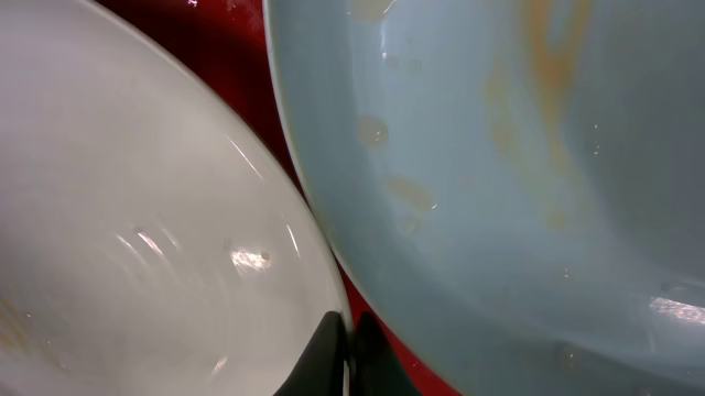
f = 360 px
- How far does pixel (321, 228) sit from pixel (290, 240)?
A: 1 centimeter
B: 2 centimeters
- A
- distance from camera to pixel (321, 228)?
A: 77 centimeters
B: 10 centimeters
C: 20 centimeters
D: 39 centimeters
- B
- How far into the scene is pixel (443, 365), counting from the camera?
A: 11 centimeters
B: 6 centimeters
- A
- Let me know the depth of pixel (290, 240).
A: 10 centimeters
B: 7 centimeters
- A
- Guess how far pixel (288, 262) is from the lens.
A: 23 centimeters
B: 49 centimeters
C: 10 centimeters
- C
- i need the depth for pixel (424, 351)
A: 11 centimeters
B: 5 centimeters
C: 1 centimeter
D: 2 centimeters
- A
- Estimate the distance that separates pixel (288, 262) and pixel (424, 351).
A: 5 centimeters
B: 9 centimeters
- A
